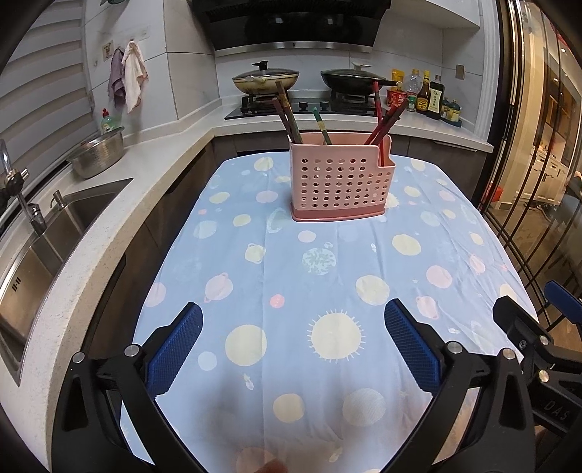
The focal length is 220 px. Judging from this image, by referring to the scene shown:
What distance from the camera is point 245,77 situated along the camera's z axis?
787mm

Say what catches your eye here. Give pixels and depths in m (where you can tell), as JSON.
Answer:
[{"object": "light blue cloth", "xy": [291, 261], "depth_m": 0.333}, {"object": "steel colander", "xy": [96, 152]}, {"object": "sink", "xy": [44, 240]}, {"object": "pink perforated utensil holder", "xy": [340, 178], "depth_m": 0.346}]

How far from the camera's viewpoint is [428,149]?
31.00 inches

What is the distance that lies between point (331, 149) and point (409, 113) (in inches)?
39.67

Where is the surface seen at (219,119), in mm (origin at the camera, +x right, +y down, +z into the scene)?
(-309, -497, 831)

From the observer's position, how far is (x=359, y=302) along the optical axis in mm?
277

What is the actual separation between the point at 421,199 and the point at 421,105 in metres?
0.944

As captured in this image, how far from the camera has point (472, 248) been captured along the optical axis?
33.3 cm

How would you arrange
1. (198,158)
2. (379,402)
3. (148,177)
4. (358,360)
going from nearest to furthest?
(379,402)
(358,360)
(148,177)
(198,158)

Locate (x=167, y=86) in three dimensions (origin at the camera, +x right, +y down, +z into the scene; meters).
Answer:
(-0.469, -0.568, 0.610)

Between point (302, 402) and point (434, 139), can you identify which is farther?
point (434, 139)

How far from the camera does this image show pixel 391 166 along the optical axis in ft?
1.127

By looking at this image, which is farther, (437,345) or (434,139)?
(434,139)

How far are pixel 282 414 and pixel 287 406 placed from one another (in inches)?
0.42

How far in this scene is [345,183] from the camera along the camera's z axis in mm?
352

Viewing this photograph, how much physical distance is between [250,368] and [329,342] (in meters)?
0.096

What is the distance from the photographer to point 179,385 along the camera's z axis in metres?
0.194

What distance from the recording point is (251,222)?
401mm
